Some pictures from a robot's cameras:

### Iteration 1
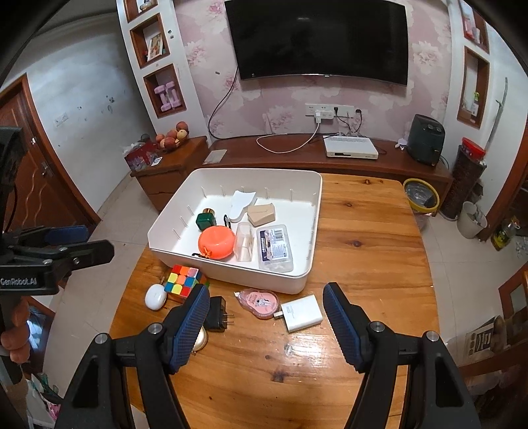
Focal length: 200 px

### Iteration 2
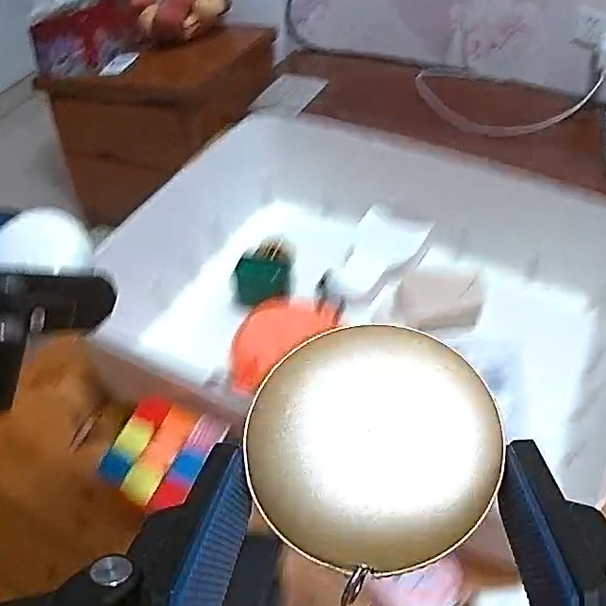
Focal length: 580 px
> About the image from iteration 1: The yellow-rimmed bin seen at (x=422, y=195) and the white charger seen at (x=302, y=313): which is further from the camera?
yellow-rimmed bin
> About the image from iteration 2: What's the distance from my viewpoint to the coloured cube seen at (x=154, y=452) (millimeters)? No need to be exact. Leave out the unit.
274
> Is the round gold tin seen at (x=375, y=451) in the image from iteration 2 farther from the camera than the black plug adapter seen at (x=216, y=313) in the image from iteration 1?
no
